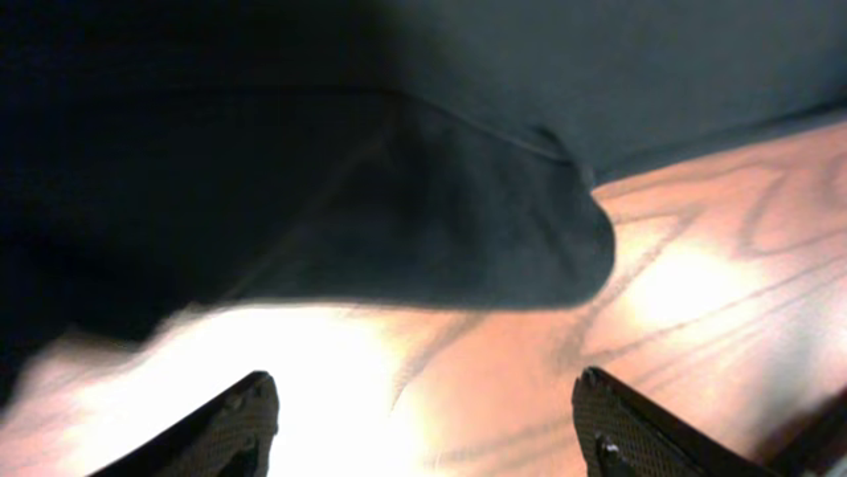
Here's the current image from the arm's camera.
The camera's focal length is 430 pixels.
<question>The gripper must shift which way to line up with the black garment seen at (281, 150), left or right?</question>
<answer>left</answer>
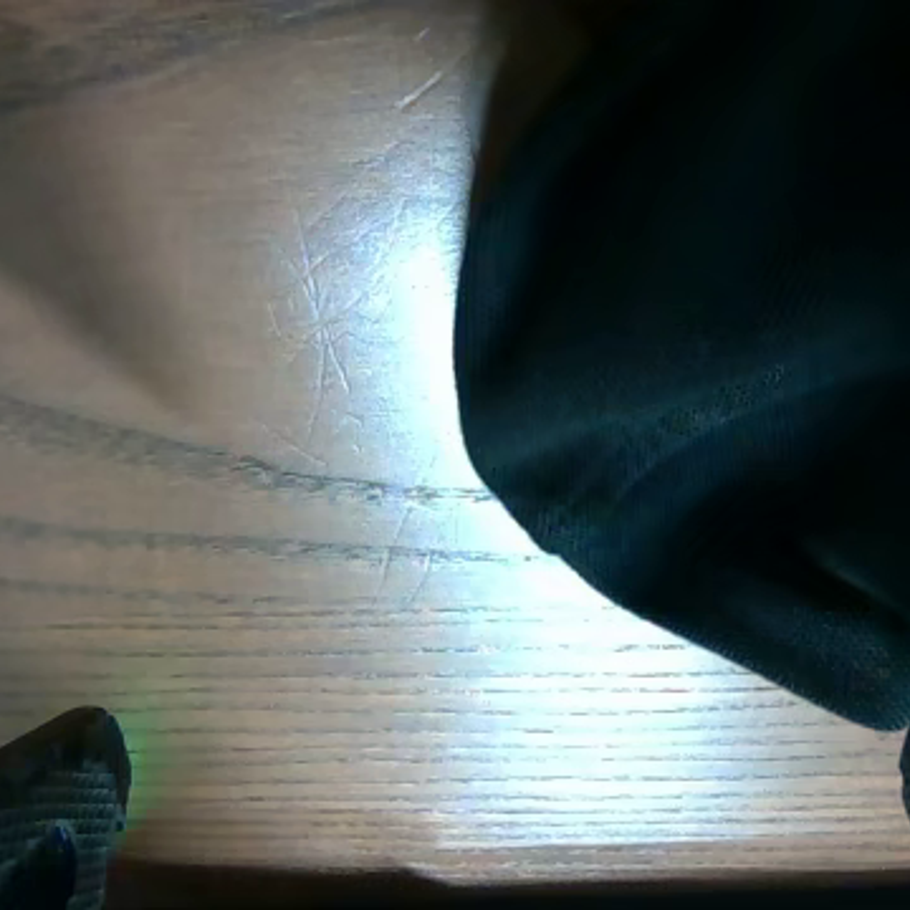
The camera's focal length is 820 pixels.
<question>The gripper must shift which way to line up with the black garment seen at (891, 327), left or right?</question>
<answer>right</answer>
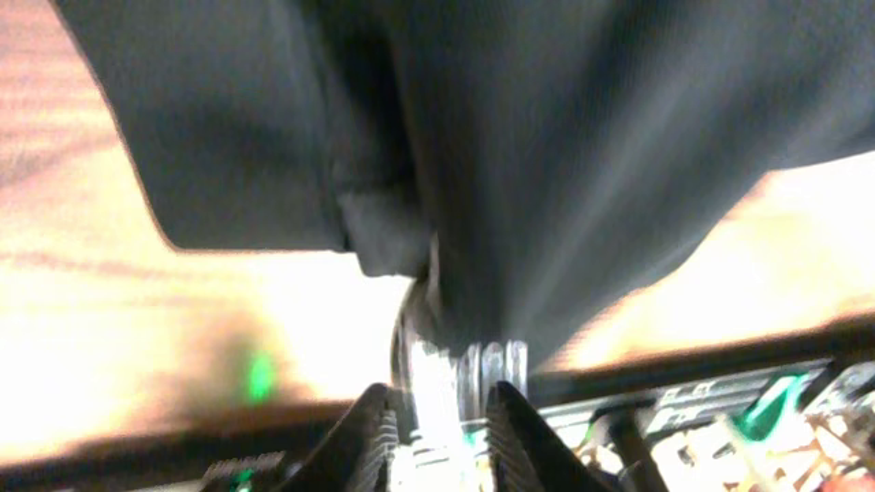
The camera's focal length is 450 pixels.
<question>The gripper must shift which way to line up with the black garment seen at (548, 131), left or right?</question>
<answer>right</answer>
